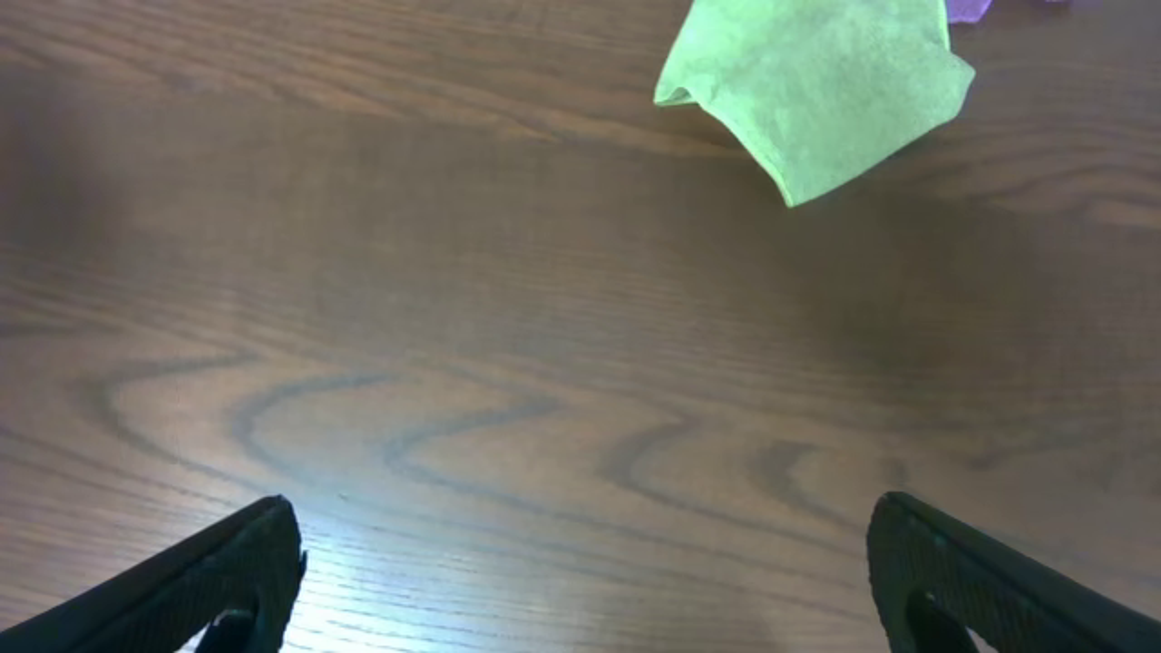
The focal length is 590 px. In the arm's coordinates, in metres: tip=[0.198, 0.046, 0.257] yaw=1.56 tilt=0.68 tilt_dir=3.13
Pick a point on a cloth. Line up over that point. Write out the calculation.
Cloth: pixel (828, 78)
Where the gripper would land: (574, 493)
Gap right in the picture ≈ 0.159 m
Gap up in the picture ≈ 0.256 m
Picture right, in the arm's axes = (cos(yaw), sin(yaw)) = (cos(1.56), sin(1.56)) = (0.011, 1.000)
Picture up, in the arm's axes = (-sin(yaw), cos(yaw)) = (-1.000, 0.011)
Move = gap right × picture right + gap up × picture up = 0.159 × (0.011, 1.000) + 0.256 × (-1.000, 0.011) = (-0.254, 0.162) m
Goal = tip + move = (0.198, 0.046) + (-0.254, 0.162) = (-0.056, 0.208) m
Distance to move = √((-0.254)² + 0.162²) = 0.301 m
Already lined up (within 0.02 m)? 0.301 ≥ 0.02, so no
